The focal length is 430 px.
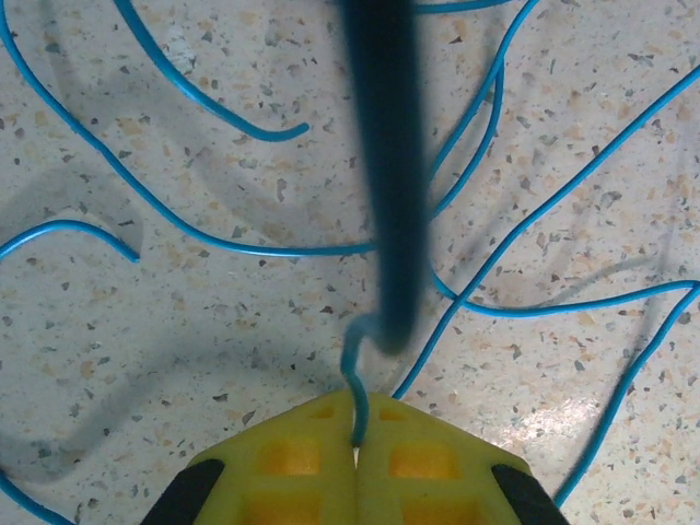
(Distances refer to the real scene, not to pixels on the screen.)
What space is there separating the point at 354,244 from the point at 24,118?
76mm

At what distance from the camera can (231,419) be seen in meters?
0.10

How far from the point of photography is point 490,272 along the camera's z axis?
0.332 feet

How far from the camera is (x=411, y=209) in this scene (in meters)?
0.10

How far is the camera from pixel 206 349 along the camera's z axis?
95mm

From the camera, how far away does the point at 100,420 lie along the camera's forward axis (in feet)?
0.30

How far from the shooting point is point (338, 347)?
9.8cm

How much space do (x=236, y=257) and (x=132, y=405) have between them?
4.0cm

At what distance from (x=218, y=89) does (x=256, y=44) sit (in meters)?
0.01

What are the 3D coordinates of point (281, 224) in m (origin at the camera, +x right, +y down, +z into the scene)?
(-0.015, -0.008, 0.096)

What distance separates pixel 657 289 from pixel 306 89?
0.10m

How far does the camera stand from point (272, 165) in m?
0.10

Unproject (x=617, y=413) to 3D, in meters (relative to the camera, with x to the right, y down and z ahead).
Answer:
(0.067, 0.038, 0.105)

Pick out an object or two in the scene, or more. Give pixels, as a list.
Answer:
- thin blue cable [352,366]

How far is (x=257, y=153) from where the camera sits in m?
0.10
